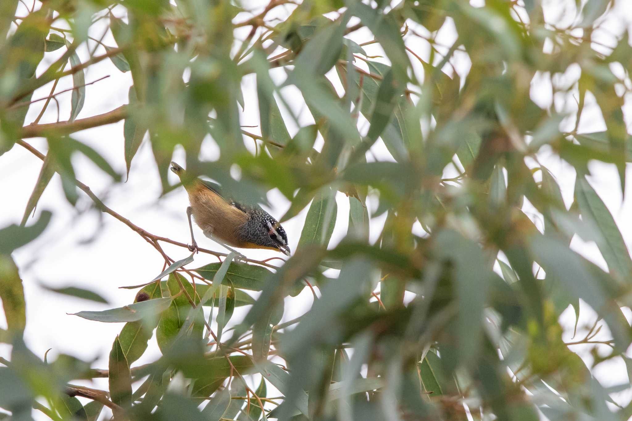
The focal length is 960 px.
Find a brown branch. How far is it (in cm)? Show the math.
Location: (127, 221)
Endpoints: (16, 141), (275, 268)
Span in the image = sqrt((275 - 16)^2 + (268 - 141)^2) = 288 px
Actual span ≈ 21.1 cm
Distance from the camera = focal length * actual span / span in the image = 960 * 21.1 / 288 = 70.3 cm
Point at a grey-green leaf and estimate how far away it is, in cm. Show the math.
Location: (129, 311)
Endpoints: (73, 315), (170, 302)
Span in the image = sqrt((170 - 73)^2 + (315 - 302)^2) = 98 px
Actual span ≈ 6.8 cm
Distance from the camera = focal length * actual span / span in the image = 960 * 6.8 / 98 = 66.6 cm
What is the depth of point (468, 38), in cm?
51.3
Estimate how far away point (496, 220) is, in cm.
49.0
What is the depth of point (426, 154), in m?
0.493
